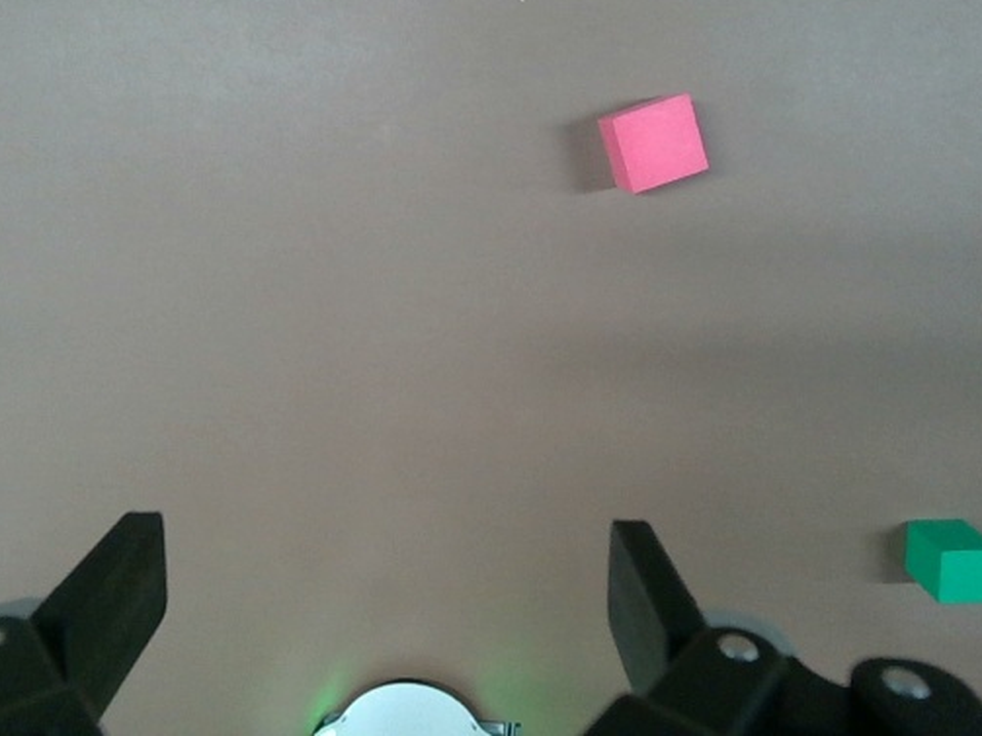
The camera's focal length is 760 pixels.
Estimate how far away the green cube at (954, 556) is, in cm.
64.9
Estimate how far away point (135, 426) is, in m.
0.692
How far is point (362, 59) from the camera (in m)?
0.620
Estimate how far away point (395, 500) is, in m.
0.696
